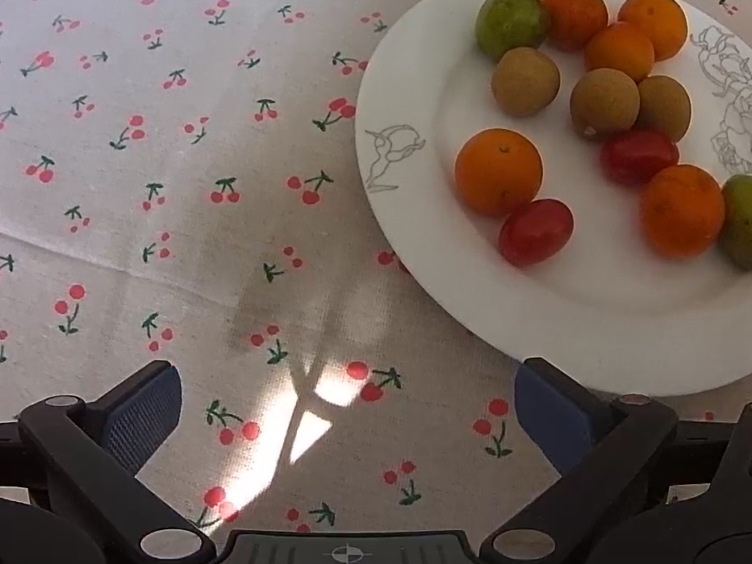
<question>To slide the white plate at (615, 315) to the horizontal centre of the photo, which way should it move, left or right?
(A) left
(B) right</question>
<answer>A</answer>
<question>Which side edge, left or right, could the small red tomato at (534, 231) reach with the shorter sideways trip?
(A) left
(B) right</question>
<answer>B</answer>
